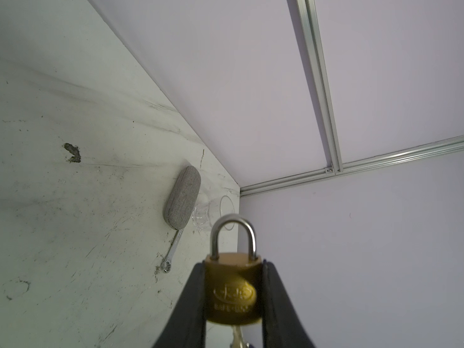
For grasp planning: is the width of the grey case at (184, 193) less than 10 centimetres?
Yes.

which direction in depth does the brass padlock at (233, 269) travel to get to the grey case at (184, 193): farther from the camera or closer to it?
Farther.

